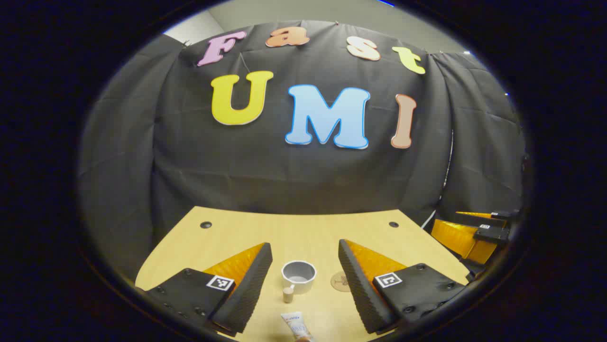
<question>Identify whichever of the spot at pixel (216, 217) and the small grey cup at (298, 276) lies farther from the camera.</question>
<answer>the spot at pixel (216, 217)</answer>
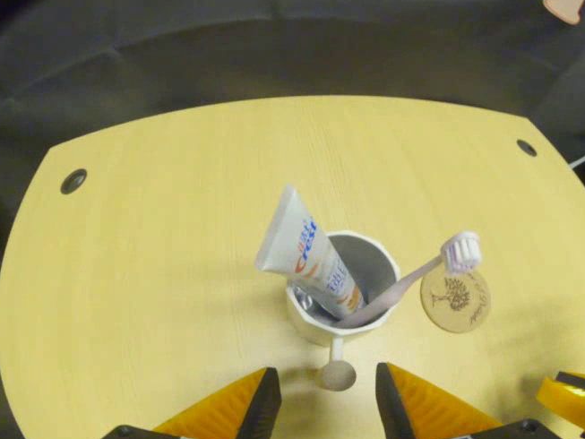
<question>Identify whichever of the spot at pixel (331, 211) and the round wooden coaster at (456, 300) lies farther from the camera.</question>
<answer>the spot at pixel (331, 211)</answer>
